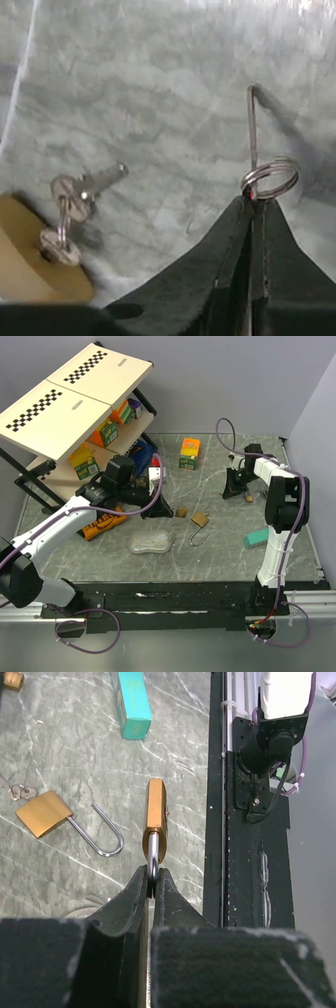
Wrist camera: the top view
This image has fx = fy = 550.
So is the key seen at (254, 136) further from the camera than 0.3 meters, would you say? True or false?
False
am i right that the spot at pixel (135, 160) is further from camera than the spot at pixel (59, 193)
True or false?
False
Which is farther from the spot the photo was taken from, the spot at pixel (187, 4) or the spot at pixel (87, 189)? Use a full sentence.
Of the spot at pixel (187, 4) and the spot at pixel (87, 189), the more distant from the viewpoint is the spot at pixel (87, 189).
